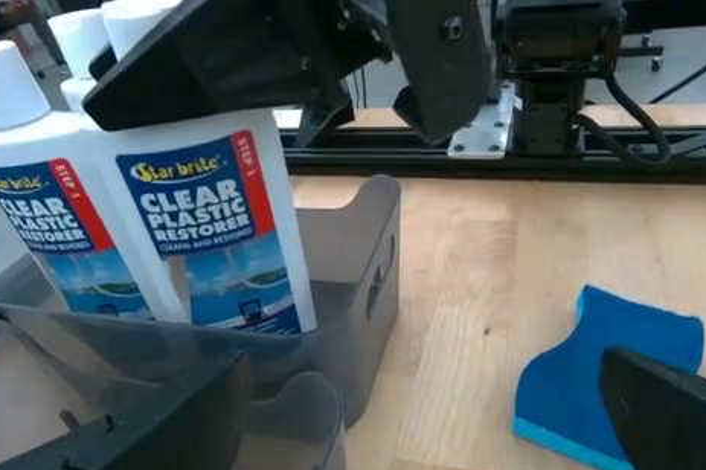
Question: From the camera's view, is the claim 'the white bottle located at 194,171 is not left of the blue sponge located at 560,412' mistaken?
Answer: yes

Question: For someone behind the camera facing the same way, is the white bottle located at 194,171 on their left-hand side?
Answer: yes

